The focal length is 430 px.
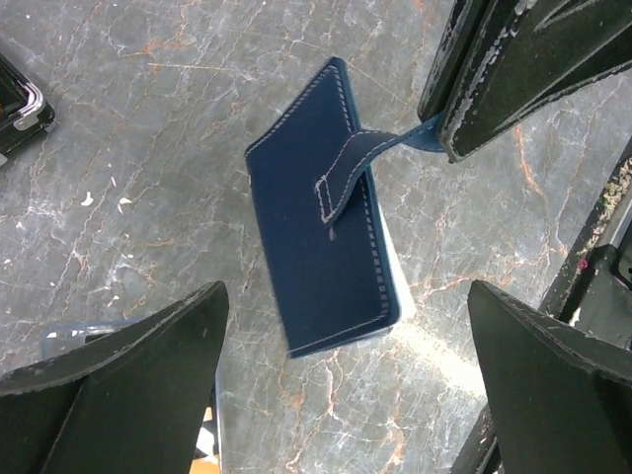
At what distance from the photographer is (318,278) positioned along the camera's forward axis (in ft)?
0.514

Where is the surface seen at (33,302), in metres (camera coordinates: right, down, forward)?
(-0.195, 0.046, 0.312)

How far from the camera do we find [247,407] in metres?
0.320

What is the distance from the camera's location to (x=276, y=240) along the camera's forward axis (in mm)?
180

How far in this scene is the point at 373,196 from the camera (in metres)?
0.140

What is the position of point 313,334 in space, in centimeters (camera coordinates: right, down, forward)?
(-0.1, 3.6, 15.8)

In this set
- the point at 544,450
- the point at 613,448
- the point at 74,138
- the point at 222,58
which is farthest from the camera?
the point at 222,58

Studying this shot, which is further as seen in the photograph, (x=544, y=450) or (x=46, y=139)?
(x=46, y=139)

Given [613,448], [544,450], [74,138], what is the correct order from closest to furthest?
[613,448]
[544,450]
[74,138]

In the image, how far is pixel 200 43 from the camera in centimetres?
37.2

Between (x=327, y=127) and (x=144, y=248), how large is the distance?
21.9 cm

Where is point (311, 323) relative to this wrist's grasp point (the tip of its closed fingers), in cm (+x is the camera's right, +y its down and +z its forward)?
(-1.3, 1.3, 0.9)

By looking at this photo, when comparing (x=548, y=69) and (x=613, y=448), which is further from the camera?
(x=548, y=69)

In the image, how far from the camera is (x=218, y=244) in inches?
13.40

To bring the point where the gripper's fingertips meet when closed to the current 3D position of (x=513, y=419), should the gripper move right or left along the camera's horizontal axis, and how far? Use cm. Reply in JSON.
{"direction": "right", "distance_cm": 3.8}

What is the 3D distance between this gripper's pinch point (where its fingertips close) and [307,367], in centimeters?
20.2

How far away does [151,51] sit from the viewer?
363 mm

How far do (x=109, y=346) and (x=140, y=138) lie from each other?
0.947ft

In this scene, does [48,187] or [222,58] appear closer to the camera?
[48,187]

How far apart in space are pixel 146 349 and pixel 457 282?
0.318m

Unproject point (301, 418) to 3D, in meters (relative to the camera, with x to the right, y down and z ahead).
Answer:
(-0.010, 0.137, 0.324)

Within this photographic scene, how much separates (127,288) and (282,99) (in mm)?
197

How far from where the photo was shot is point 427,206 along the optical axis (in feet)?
1.234

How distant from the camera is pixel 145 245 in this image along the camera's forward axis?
0.332 meters

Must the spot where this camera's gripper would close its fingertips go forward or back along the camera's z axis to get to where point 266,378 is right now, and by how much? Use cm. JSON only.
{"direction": "forward", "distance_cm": 17.7}

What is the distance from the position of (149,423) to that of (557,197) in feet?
1.379

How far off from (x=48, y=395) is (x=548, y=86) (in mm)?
123
